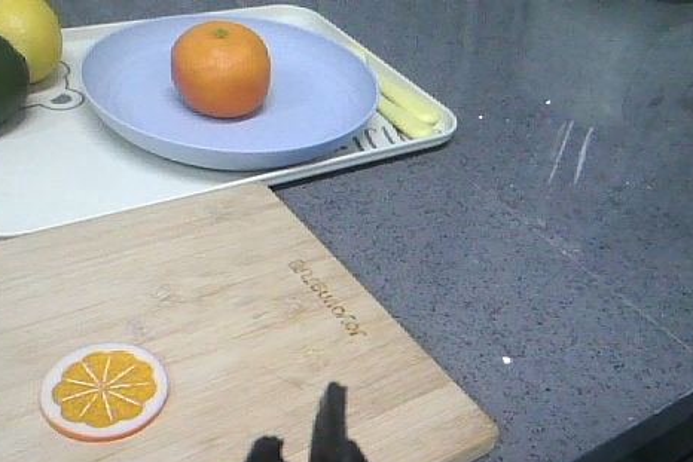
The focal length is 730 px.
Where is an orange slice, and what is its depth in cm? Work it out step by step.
Position in the image: (106, 389)
Edge pixels: (40, 392), (167, 392)
Size in pixels = 167 - 40 = 127 px
Real size ~ 5.7 cm
Depth = focal length * real size / size in pixels = 730 * 5.7 / 127 = 32.8 cm
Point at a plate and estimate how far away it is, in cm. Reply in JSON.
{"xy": [323, 89], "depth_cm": 60.0}
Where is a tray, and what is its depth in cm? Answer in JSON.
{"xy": [52, 170], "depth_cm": 49.1}
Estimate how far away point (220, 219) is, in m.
0.451
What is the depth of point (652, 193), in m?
0.538
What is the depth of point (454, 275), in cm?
45.2
